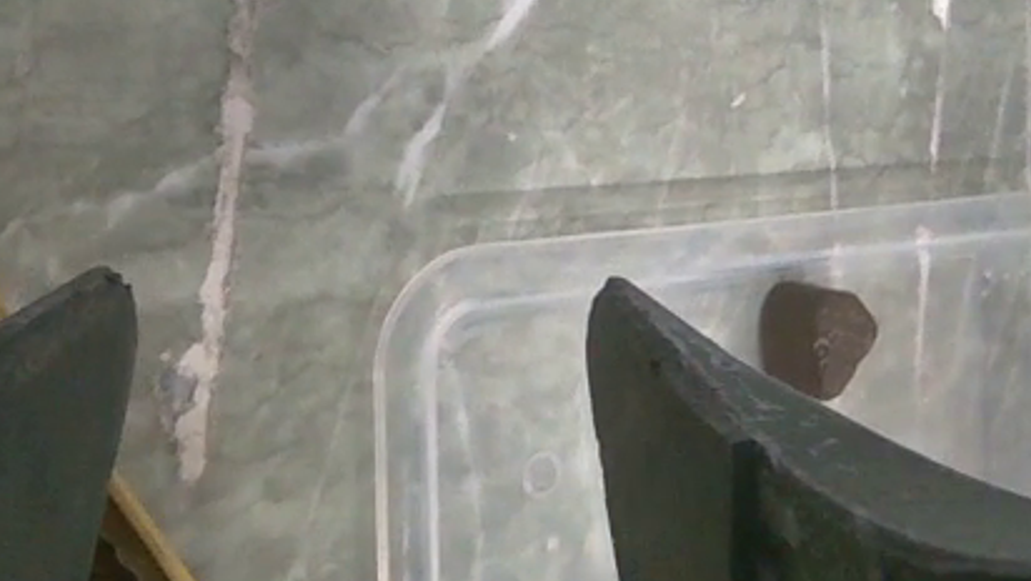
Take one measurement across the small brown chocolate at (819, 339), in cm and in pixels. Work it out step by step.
Actual size ≈ 2.8 cm
Opposite edges: (760, 316), (863, 357)
Size in the image = √((863 - 760)² + (357 - 316)²) = 111 px
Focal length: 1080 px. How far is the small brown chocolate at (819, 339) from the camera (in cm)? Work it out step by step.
Distance = focal length · actual size / size in the image = 1080 · 2.8 / 111 = 27.2 cm
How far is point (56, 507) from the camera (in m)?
0.12
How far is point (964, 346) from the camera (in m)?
0.34
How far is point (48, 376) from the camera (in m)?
0.12
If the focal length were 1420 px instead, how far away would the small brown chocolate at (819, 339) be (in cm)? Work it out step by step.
Distance = focal length · actual size / size in the image = 1420 · 2.8 / 111 = 35.8 cm
